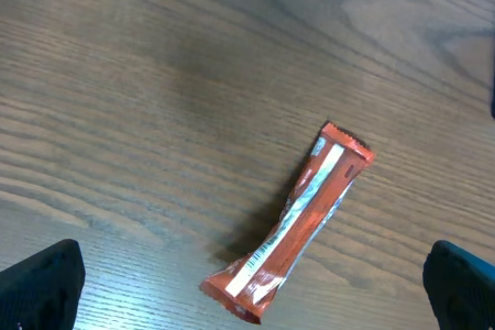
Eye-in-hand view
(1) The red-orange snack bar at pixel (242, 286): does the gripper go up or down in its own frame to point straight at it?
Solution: down
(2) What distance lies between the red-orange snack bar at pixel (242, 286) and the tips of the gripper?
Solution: 178mm
